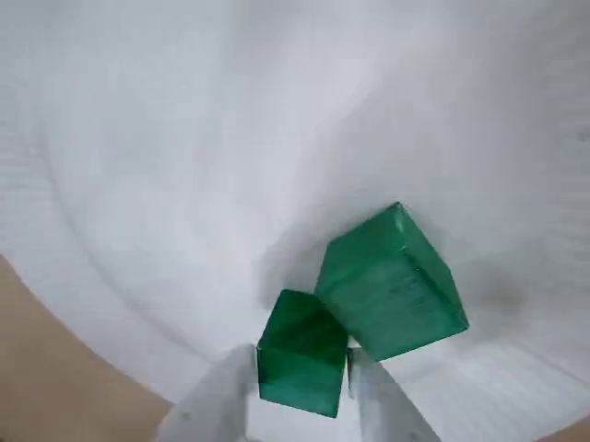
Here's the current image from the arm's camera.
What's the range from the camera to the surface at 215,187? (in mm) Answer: 100
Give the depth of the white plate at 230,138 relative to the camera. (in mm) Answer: 91
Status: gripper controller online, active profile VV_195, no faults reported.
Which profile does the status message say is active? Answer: VV_195
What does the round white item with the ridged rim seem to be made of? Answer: Paper, it seems
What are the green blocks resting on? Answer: They are on a white plate.
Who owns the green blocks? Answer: The photo can't show who owns them, so I can't tell.
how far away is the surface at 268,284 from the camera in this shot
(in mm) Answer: 113
